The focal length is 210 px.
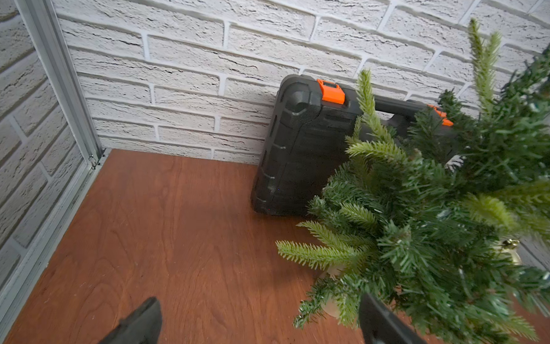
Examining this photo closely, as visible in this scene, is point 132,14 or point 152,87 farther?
point 152,87

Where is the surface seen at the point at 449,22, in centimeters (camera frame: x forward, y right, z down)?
(47.9, 36.0, -28.9)

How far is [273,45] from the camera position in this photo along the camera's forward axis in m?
0.434

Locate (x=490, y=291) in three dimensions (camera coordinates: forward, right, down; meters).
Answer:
(0.165, 0.162, 0.085)

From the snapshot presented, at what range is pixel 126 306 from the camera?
0.978 ft

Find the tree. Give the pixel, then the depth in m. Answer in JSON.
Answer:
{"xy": [436, 216], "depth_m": 0.224}

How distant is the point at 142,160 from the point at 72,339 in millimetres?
342

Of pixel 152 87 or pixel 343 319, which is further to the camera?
pixel 152 87

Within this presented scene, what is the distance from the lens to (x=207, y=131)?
52.9 cm

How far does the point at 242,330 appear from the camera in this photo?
321 millimetres

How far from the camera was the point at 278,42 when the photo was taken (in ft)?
1.414

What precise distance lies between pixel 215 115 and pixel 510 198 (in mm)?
488

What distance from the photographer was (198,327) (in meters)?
0.307

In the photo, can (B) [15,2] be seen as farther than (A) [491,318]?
Yes

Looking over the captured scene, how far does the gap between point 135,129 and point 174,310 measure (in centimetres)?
39.3

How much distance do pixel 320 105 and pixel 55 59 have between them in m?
0.451

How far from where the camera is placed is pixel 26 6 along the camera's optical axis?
0.966 ft

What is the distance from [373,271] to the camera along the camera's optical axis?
0.749 ft
